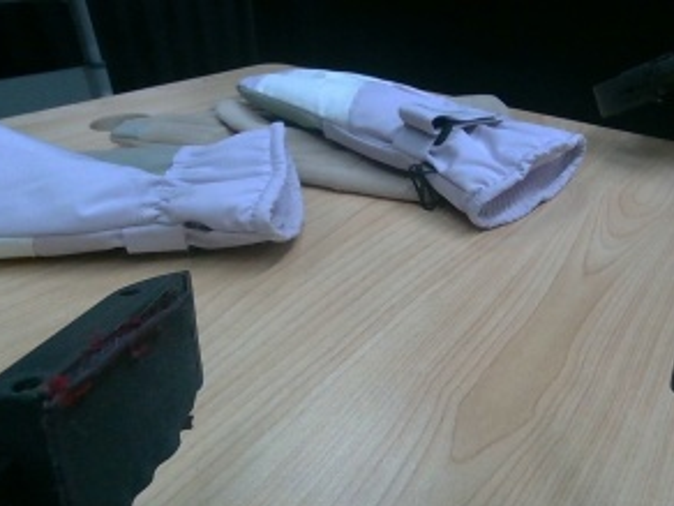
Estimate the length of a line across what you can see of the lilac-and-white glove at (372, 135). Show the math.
True size ≈ 22.0 cm
Endpoints: (253, 102), (560, 189)
Apparent size = √((560 − 253)² + (189 − 102)²) = 319 px
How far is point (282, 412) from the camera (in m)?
0.167
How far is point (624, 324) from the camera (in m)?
0.209
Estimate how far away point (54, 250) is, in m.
0.232
